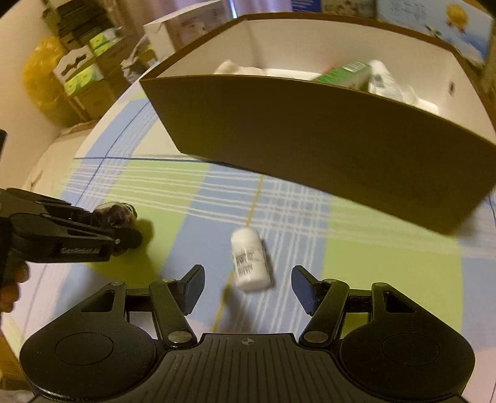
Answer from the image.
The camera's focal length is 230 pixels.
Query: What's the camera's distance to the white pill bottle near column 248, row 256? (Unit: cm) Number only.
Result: 17.7
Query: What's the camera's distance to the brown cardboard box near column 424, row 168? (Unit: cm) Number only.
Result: 13.0
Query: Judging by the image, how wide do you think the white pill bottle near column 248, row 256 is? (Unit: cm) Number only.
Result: 2.5
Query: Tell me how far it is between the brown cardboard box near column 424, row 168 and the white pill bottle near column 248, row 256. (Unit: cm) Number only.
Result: 15.1
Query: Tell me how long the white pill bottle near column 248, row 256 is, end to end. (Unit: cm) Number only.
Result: 5.3
